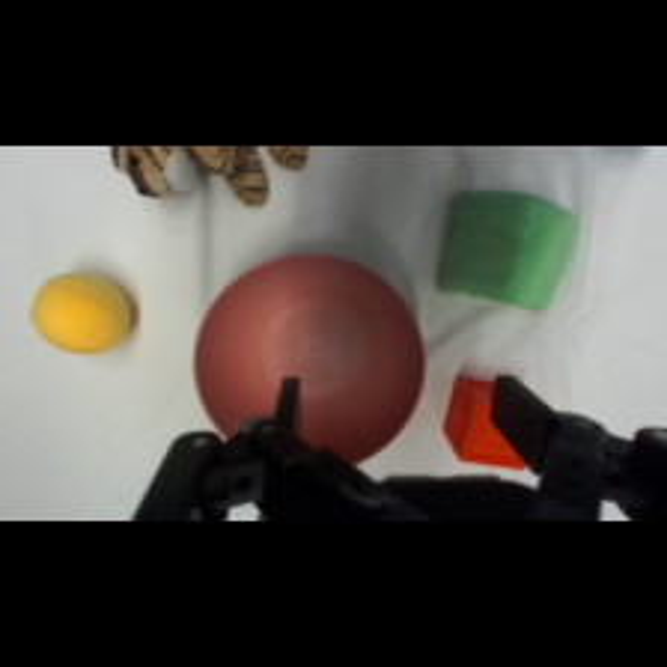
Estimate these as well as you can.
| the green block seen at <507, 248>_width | 3.7 inches |
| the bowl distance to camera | 13.0 inches |
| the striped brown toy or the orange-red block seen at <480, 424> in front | The striped brown toy |
